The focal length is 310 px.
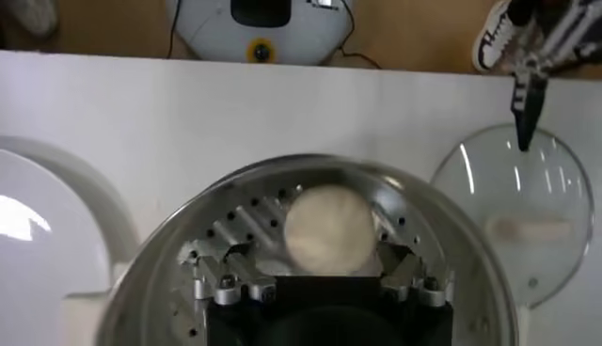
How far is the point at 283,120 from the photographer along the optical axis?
1.360ft

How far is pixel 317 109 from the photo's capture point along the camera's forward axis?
0.422 meters

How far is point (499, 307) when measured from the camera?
9.32 inches

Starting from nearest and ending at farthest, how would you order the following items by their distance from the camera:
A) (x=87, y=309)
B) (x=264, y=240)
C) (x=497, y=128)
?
(x=87, y=309)
(x=264, y=240)
(x=497, y=128)

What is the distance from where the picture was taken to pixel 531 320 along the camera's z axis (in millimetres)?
480

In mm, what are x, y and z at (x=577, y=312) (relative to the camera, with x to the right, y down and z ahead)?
(437, 222, 491)

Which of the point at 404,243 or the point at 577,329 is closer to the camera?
the point at 404,243

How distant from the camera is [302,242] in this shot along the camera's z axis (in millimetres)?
236

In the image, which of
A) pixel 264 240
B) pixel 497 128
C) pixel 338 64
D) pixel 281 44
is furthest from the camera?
pixel 338 64

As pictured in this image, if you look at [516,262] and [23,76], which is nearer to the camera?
[23,76]

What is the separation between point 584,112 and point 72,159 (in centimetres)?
74.0

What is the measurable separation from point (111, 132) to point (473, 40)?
1.328 metres

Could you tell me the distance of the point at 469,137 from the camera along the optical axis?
45.8 cm

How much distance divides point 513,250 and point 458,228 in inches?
12.78

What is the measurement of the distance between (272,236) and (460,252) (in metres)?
0.162

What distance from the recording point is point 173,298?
266 millimetres

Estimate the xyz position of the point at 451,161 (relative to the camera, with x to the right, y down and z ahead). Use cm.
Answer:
(21.5, -1.9, 45.1)

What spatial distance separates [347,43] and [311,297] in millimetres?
1144

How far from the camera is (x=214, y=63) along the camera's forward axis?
1.304 feet

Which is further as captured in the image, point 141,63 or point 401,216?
point 141,63

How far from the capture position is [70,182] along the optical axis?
375 mm

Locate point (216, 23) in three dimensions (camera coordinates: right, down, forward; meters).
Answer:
(-0.247, -0.423, 0.862)

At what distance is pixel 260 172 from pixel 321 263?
8.6 centimetres
